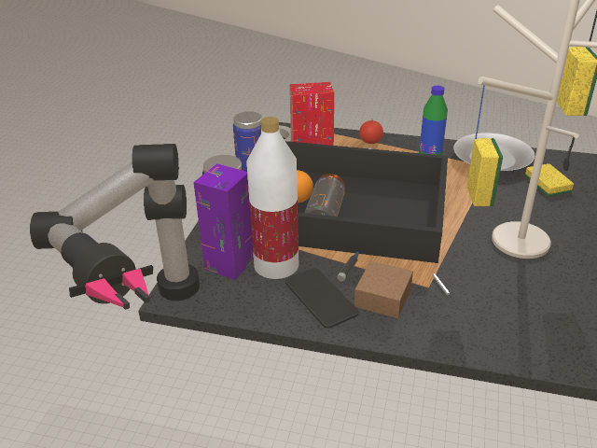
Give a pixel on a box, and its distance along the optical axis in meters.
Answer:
(383, 288), 1.145 meters

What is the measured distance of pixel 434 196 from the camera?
146.0 cm

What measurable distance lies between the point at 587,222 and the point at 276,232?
0.681m

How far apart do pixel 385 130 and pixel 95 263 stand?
2.701 meters

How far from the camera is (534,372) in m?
1.038

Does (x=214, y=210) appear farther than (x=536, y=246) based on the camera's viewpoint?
No

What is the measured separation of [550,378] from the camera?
102.8cm

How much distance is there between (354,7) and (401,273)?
330.5cm

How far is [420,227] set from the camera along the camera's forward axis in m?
1.240

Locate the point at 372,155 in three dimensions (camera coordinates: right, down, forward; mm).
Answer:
(170, -158, 1491)

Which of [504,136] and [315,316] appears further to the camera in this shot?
[504,136]

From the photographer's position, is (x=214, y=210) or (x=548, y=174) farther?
(x=548, y=174)

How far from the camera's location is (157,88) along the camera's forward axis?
154.49 inches

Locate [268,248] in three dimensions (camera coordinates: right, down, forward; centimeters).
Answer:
(-5.6, 4.6, 119.9)

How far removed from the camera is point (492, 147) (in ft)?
3.654

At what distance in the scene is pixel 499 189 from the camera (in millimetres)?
1485

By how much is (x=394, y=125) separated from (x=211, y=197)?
8.059 ft

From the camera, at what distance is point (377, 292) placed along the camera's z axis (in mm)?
1137
